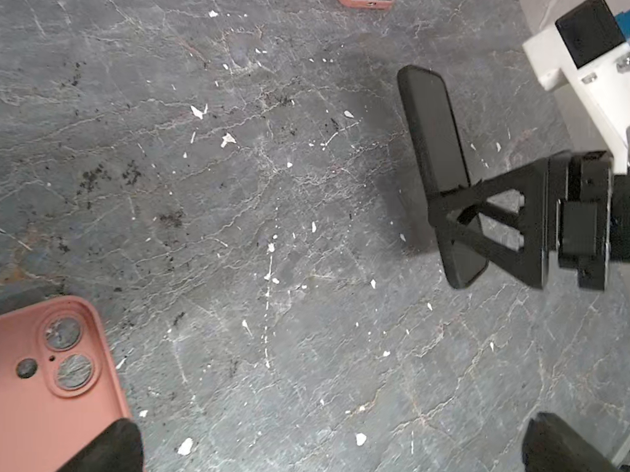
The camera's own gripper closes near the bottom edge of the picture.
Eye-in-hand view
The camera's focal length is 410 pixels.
In the tool frame, where vertically is the reddish case @ x=347, y=1 compared with the gripper's line of pointing, in centimetres?
8.0 up
Looking at the image, is the reddish case @ x=347, y=1 situated on the gripper's left or right?
right
How far in front of the end effector tip, along its axis, is the reddish case @ x=347, y=1, in centimetres? Just the number.
35.0
